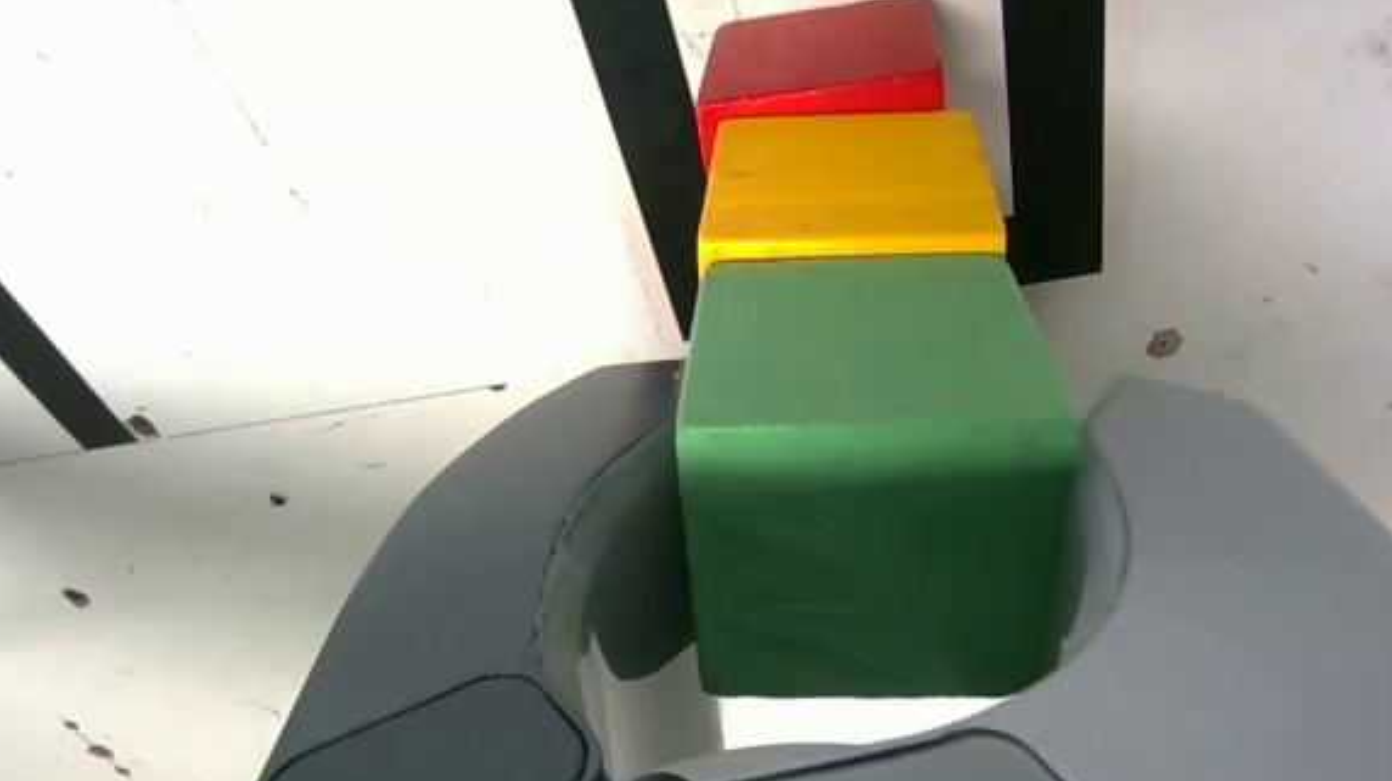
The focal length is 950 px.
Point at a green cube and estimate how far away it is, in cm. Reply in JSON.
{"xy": [879, 444], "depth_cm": 9.1}
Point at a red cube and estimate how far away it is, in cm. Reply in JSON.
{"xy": [857, 57], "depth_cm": 15.7}
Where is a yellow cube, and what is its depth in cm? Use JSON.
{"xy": [879, 183], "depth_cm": 13.3}
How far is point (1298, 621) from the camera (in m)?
0.068
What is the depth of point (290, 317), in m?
0.241
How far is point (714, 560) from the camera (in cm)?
9.9
